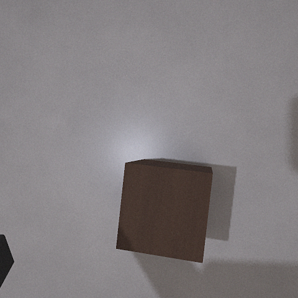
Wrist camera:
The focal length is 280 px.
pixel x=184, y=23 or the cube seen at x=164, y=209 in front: cube seen at x=164, y=209
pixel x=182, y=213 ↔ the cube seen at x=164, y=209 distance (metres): 0.009
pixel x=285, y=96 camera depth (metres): 0.163
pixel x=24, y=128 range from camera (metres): 0.197
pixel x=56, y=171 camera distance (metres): 0.193
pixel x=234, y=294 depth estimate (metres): 0.170
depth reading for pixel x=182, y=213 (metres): 0.134
